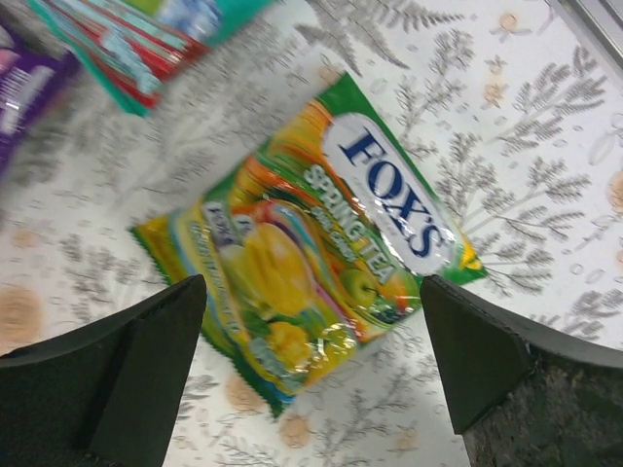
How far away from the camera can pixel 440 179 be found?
0.226 m

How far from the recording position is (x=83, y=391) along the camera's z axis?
2.87 inches

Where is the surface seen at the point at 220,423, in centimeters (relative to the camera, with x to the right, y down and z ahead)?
(-6.0, 11.8, 24.0)

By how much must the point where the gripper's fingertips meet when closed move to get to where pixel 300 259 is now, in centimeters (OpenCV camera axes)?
(-0.7, -0.7, 5.6)

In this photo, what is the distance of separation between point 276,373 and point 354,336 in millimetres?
49

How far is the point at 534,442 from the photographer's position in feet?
0.245

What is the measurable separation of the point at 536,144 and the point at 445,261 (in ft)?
0.298

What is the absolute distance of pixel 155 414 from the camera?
0.105 metres

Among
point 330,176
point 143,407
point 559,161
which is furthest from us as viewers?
point 559,161

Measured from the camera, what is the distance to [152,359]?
0.339ft

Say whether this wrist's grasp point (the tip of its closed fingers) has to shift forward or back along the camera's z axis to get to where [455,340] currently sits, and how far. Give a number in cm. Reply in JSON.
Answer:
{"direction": "back", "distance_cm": 3.3}

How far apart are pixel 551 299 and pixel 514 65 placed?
14.0 centimetres

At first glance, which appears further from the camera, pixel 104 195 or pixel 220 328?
pixel 104 195

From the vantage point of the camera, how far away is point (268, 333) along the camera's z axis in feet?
0.691

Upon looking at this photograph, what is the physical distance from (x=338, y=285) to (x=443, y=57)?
14.8cm

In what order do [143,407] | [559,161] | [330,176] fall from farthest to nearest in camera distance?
[559,161] > [330,176] > [143,407]

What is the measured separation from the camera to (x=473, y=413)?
0.103m

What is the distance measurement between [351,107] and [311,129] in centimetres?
2.6

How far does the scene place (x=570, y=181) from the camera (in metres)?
0.222

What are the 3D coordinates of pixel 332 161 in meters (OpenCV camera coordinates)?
(0.009, -0.040, 0.201)

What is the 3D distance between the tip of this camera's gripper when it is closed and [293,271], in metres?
0.057

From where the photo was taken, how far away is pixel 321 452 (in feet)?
0.777

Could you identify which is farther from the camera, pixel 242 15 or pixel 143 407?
pixel 242 15

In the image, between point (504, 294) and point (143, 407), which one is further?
point (504, 294)

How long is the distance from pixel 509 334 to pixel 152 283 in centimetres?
21.1

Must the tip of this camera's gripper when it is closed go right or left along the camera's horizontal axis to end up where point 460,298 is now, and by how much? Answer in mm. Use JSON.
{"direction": "right", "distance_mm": 45}

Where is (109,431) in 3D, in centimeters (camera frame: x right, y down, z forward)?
(-4.5, 4.2, 8.2)
